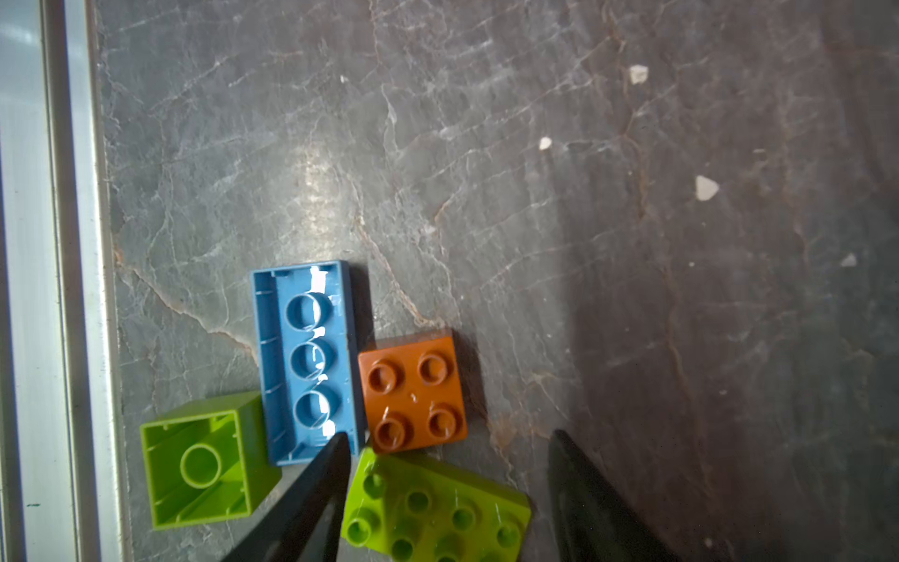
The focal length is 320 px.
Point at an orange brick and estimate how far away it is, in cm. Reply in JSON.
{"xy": [413, 392], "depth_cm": 10.2}
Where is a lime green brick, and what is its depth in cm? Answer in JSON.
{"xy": [438, 506], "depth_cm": 11.0}
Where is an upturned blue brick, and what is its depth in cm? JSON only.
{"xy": [307, 359], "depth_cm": 11.3}
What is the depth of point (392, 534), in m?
0.108
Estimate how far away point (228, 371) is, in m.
0.123
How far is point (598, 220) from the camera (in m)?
0.121
